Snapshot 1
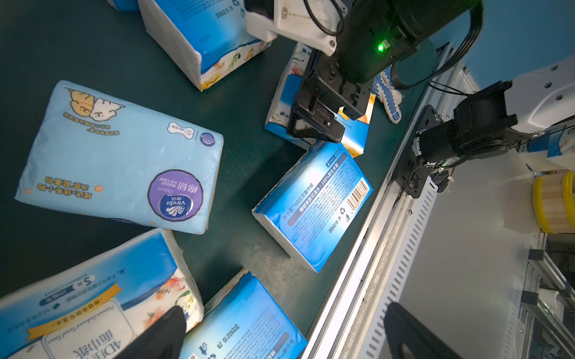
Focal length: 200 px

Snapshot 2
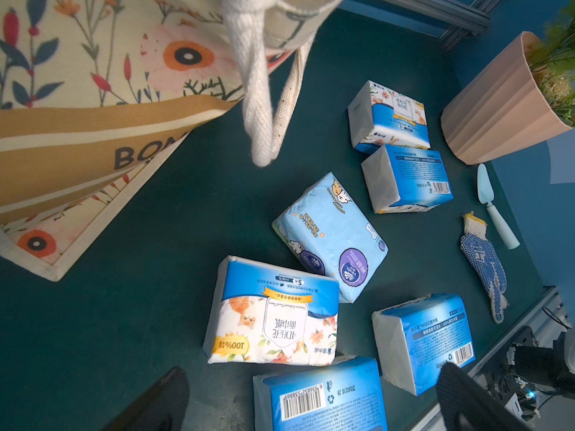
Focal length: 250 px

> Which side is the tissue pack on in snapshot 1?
left
